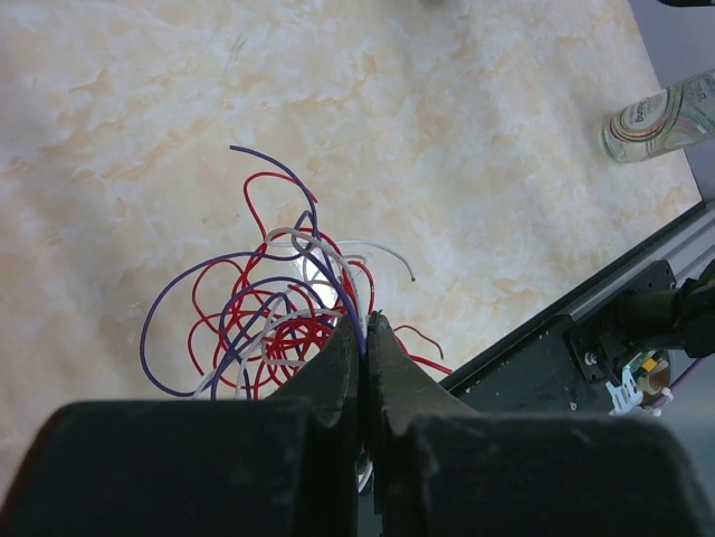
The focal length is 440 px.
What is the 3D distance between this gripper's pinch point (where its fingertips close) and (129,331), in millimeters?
202

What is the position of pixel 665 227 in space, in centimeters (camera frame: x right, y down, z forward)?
(38.4, -5.3, 54.9)

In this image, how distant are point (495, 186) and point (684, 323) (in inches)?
8.39

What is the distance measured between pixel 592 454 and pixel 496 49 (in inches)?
19.78

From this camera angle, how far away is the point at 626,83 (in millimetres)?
546

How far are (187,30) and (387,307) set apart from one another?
259 mm

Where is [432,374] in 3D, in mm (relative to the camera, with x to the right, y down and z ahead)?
(60, 90, 376)

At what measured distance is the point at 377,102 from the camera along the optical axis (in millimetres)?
382

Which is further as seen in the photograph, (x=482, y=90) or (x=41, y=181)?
(x=482, y=90)

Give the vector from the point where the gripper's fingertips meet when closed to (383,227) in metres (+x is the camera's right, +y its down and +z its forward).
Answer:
(0.016, -0.054, 0.222)

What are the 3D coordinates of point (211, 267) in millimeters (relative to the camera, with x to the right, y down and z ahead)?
(-107, -1, 307)

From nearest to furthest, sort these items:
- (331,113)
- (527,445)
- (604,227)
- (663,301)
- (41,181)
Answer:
(527,445)
(41,181)
(331,113)
(663,301)
(604,227)

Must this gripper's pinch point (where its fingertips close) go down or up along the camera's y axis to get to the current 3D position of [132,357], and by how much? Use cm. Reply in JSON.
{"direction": "down", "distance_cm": 3.8}

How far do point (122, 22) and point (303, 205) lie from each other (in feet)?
0.58

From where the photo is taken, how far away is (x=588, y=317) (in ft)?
1.49

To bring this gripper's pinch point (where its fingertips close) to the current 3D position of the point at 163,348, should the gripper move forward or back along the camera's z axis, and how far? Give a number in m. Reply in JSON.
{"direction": "forward", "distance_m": 0.139}

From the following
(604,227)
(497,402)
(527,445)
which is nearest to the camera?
(527,445)

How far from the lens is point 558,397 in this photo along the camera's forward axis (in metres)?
0.43

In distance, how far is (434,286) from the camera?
0.39 metres

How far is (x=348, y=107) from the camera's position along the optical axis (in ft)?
1.21

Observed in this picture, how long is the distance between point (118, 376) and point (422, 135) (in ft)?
1.01

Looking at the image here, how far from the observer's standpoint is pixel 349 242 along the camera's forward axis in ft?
1.16

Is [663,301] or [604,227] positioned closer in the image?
[663,301]

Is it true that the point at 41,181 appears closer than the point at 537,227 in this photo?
Yes

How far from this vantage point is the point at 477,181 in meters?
0.42

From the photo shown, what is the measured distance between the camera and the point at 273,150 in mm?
336

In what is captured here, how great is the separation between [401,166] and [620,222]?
0.976 feet
